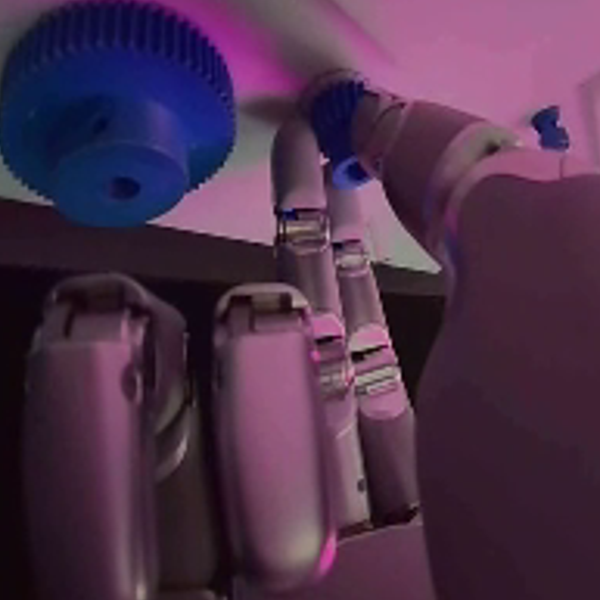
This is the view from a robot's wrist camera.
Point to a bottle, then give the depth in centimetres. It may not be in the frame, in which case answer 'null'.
null

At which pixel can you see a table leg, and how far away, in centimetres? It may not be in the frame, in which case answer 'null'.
null

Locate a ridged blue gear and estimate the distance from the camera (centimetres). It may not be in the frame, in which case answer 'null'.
[116, 104], 8.9 cm

